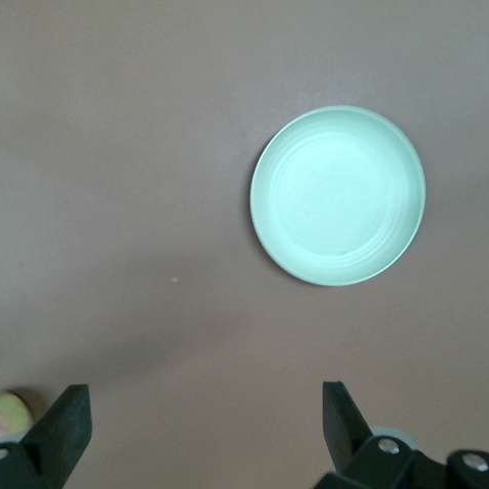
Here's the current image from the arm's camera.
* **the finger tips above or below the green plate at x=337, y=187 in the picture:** below
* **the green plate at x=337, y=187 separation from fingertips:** 40.5cm
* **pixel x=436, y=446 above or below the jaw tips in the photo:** below
